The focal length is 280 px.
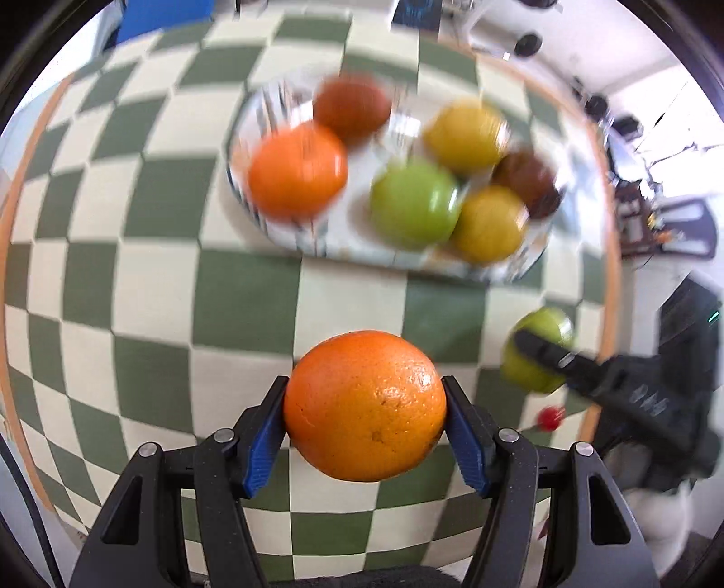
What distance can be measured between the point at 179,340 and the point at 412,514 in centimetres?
29.7

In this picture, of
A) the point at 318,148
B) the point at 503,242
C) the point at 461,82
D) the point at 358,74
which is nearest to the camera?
the point at 318,148

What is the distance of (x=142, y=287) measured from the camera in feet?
0.576

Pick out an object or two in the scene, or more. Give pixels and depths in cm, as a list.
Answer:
- fruit plate (281,231): 20.1 cm
- green apple (413,204): 17.6 cm
- green-and-cream checked cloth (159,281): 18.0 cm

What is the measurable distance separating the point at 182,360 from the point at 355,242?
168 mm

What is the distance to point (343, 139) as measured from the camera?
182 millimetres

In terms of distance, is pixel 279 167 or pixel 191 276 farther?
pixel 191 276

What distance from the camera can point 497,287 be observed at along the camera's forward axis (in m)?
0.253

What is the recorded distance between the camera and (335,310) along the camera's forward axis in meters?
0.216

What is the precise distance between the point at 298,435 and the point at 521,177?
250mm

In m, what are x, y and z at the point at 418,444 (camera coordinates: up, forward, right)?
(-0.049, 0.088, 0.019)

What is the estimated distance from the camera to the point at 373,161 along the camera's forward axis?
209 millimetres

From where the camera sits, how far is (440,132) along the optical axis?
197mm

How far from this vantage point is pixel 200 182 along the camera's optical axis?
18.3 cm

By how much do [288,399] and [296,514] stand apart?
215 mm

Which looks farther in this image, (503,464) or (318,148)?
(318,148)

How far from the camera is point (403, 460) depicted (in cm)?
8.8

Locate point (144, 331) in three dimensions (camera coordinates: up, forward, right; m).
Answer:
(-0.020, 0.177, -0.182)
